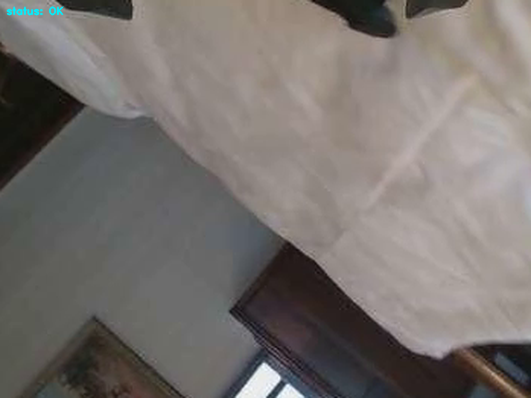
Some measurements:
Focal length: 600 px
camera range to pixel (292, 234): 4.4 feet.
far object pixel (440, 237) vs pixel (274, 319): Pixel (274, 319).
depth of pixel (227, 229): 11.6 feet.
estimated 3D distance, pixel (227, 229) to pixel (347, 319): 3.1 feet.
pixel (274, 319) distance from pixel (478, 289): 7.4 feet.
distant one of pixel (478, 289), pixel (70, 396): Pixel (70, 396).
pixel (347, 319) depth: 9.7 feet.
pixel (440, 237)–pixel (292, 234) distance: 2.3 feet.
